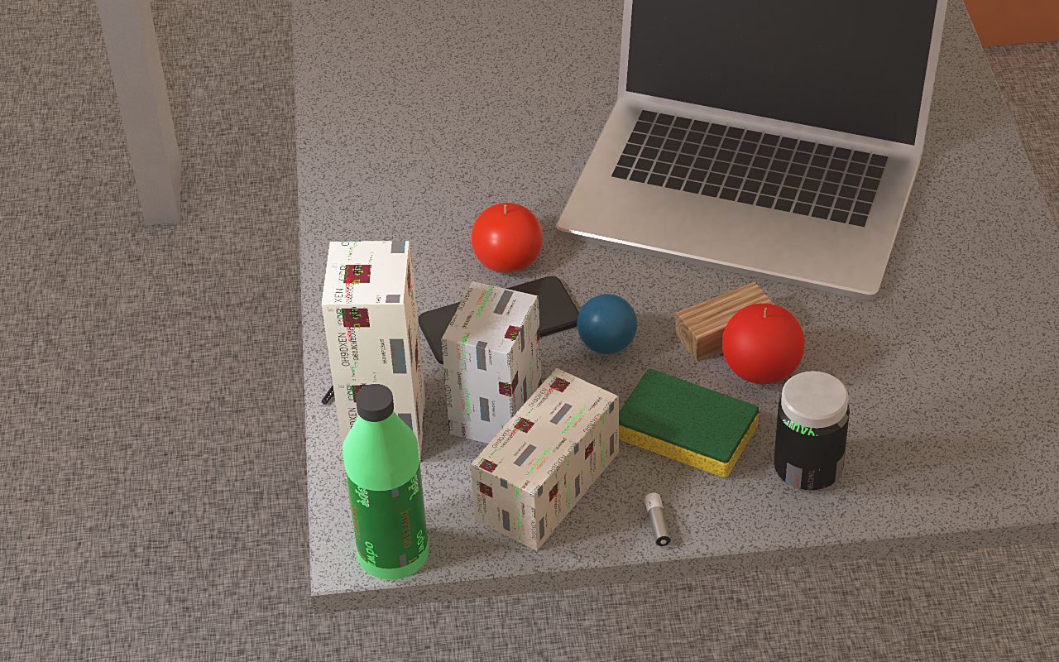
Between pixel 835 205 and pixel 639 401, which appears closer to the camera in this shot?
pixel 639 401

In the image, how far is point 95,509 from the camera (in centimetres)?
297.3

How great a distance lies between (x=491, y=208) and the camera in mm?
2042

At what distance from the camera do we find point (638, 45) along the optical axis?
86.34 inches

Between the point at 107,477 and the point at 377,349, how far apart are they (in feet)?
4.362

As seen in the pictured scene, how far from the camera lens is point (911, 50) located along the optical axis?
82.52 inches

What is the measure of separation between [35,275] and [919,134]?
167.5 centimetres

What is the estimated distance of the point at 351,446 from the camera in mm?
1707

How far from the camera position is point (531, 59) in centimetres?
230.2

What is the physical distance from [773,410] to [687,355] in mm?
104

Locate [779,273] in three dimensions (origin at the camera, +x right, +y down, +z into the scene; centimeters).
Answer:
(24.3, -5.6, 203.4)

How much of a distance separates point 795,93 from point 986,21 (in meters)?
1.564

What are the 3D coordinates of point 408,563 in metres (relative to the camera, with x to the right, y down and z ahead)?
(-0.104, 0.199, 1.790)

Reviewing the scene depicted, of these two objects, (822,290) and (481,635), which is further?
(481,635)

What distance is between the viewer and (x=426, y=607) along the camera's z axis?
2832 mm

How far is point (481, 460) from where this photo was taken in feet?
5.874

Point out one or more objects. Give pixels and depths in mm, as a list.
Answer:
- bottle (385, 487): 1713 mm
- laptop (764, 136): 2177 mm
